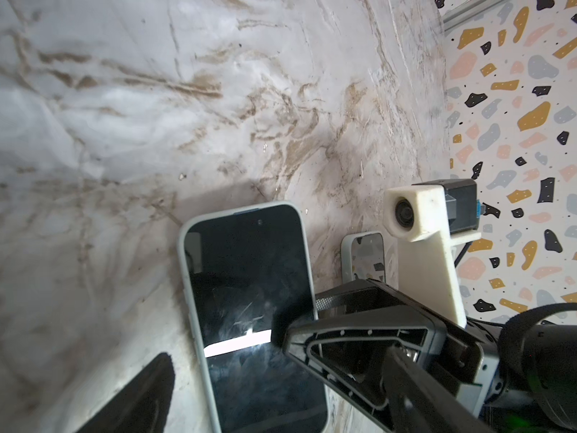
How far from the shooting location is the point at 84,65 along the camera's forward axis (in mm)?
97

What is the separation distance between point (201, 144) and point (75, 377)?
0.361 ft

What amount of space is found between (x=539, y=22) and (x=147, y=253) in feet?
2.979

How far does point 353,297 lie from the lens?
7.16 inches

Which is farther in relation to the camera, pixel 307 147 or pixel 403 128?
pixel 403 128

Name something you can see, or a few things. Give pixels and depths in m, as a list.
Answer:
- phone (246, 285): 0.131 m

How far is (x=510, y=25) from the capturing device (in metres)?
0.627

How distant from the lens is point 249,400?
0.131m

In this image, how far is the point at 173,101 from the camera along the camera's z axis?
0.404 ft

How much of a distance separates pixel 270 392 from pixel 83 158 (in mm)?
144

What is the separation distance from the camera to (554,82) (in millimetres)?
584

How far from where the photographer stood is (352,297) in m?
0.181

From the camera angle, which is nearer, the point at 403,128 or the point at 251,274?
the point at 251,274

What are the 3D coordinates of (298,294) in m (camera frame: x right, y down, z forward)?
(0.005, 0.044, 0.146)

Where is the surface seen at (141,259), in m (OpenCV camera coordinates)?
(-0.067, 0.018, 0.107)

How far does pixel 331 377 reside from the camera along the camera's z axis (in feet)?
0.461

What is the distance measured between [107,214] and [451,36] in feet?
3.032

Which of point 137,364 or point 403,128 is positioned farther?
point 403,128
